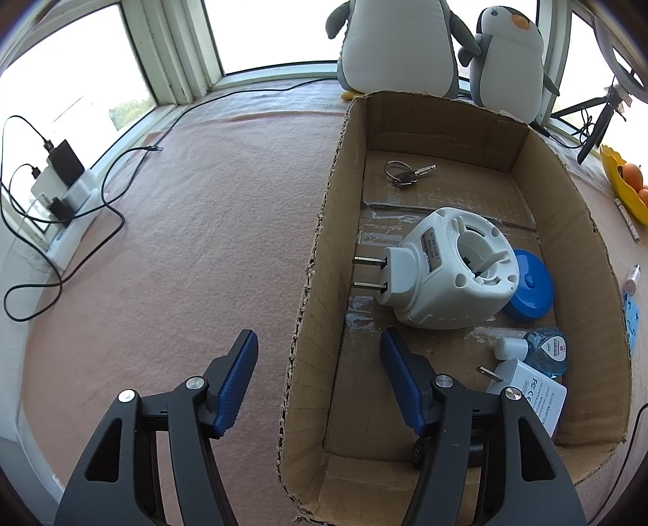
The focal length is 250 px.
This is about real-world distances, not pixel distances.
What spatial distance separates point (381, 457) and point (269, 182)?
0.22 m

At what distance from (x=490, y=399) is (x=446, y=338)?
5.9 cm

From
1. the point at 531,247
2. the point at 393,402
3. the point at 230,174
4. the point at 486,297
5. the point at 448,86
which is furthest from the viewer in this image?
the point at 448,86

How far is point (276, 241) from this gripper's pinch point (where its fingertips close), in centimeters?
7.6

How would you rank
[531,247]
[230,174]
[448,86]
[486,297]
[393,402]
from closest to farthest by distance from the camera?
[486,297] → [393,402] → [531,247] → [230,174] → [448,86]

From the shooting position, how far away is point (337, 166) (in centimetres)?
11.6

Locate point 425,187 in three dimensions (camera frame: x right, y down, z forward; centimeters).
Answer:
(8.5, -6.5, 17.9)

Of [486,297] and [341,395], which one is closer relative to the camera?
[486,297]

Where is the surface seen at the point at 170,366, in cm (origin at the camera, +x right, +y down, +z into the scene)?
(-9.7, 6.3, 13.4)

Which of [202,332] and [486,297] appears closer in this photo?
[486,297]

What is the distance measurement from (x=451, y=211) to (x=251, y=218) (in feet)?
0.47

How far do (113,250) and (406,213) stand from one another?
0.28 metres

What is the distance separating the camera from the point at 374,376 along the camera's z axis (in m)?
0.12

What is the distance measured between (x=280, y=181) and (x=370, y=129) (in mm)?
95

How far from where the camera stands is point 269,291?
154mm

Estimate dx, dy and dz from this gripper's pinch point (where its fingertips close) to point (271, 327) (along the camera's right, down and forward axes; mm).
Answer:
(-28, -1, 12)

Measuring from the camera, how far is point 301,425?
0.236 feet

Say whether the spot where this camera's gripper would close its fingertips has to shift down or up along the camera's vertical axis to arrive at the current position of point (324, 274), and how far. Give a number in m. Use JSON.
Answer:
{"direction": "up", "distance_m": 0.033}

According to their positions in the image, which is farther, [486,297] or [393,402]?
[393,402]

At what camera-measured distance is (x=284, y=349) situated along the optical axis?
13.5 centimetres

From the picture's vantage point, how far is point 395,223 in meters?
0.17

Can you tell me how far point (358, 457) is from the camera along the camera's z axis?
0.317 feet

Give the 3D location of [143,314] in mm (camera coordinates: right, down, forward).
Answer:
(-135, 34, 155)

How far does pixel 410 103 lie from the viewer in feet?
0.55

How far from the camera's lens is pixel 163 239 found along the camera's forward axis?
190mm

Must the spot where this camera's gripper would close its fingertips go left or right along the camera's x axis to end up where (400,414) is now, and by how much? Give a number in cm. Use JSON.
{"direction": "right", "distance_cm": 4.1}

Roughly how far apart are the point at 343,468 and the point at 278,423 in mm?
43
